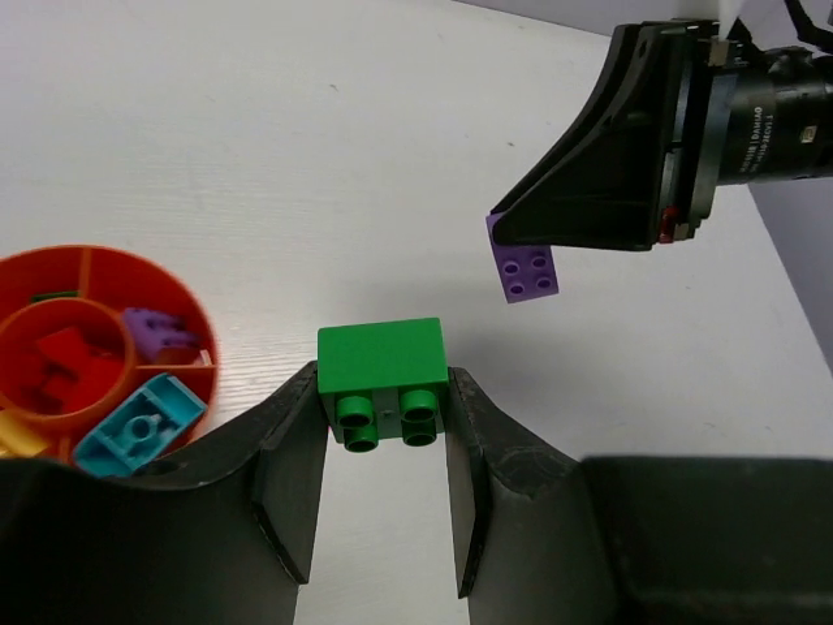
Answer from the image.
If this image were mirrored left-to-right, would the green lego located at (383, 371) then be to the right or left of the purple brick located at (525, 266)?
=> right
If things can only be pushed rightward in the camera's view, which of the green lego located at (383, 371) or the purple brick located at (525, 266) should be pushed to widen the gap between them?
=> the purple brick
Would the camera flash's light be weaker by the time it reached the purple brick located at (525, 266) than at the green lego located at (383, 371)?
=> yes
